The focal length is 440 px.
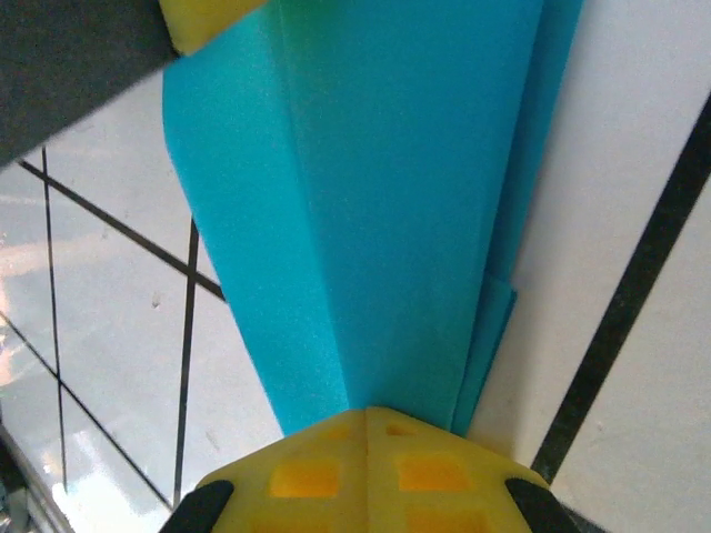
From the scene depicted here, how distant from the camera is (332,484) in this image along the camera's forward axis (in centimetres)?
6.9

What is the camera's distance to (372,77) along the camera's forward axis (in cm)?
7.2

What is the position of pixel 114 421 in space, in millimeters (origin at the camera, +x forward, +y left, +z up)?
(181, 100, -62)

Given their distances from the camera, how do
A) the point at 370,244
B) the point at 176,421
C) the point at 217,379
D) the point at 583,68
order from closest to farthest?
the point at 583,68
the point at 370,244
the point at 217,379
the point at 176,421

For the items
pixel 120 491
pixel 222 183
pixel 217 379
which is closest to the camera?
pixel 222 183

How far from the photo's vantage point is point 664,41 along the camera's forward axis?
0.178 feet

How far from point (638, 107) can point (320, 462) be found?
6.9cm

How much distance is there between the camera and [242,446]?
0.420 feet

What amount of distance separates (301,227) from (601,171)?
0.184ft

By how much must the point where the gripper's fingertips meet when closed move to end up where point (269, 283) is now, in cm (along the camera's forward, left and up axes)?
(1.0, 2.2, 3.1)

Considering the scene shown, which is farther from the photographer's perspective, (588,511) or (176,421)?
(176,421)

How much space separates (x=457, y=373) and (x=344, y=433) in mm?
23

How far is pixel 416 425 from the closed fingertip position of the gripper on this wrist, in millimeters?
17

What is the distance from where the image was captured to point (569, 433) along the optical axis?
0.231 feet

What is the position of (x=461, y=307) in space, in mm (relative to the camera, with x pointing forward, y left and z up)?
(74, -18, -6)

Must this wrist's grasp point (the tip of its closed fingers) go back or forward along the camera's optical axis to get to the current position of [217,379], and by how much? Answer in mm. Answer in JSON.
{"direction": "forward", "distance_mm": 36}

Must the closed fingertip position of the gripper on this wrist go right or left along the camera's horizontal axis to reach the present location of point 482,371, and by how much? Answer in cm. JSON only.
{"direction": "right", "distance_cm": 2.0}

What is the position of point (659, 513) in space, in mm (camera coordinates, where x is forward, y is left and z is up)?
(65, -45, -36)

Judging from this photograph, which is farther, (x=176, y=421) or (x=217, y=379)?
(x=176, y=421)

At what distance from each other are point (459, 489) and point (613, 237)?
44 millimetres

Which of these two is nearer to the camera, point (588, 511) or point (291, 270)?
point (588, 511)

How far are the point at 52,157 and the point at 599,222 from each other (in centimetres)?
18.8

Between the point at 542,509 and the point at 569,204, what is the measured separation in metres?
0.042

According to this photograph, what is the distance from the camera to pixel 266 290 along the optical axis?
0.105m

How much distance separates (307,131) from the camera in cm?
8.4

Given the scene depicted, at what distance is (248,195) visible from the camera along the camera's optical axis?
0.332 ft

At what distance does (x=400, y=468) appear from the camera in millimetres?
69
